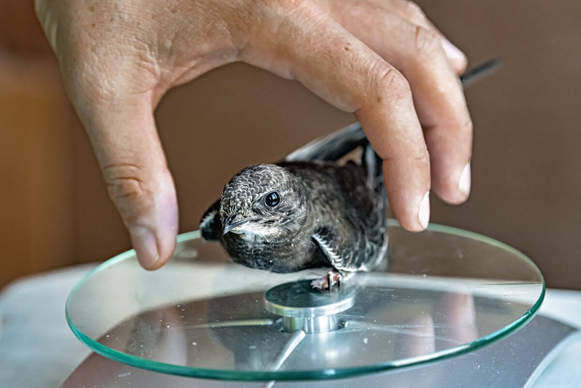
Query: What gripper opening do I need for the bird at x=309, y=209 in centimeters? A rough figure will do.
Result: 5
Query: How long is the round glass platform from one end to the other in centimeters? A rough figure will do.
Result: 15
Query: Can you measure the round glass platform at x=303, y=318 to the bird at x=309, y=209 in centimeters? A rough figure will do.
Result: 4
